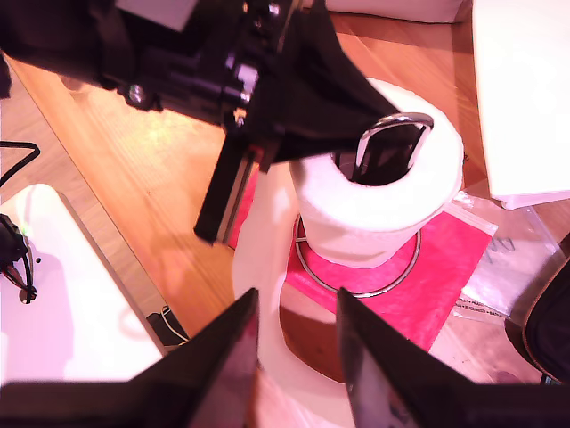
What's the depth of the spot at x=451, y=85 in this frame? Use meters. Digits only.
0.474
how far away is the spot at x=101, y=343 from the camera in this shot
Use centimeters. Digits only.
42.7
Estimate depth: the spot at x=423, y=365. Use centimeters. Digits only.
8.4
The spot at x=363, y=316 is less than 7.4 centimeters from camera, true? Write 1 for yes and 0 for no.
0
